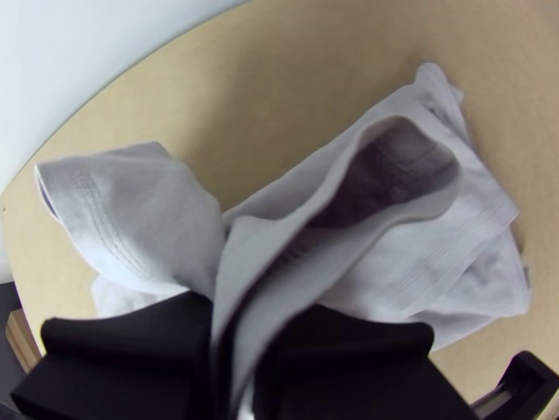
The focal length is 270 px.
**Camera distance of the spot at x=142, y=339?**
About 3.6 centimetres from the camera.

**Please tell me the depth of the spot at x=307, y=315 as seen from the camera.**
Its depth is about 6.7 centimetres.

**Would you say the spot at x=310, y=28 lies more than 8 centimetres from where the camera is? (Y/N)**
Y

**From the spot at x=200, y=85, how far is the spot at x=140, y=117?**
Close to 6.5 centimetres.

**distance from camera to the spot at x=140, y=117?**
The depth is 21.2 centimetres.

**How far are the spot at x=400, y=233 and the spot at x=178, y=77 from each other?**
22.1 centimetres or so.

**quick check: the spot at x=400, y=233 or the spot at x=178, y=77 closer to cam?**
Pretty sure it's the spot at x=400, y=233.

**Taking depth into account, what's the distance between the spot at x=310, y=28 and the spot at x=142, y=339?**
Straight line: 24.0 centimetres.

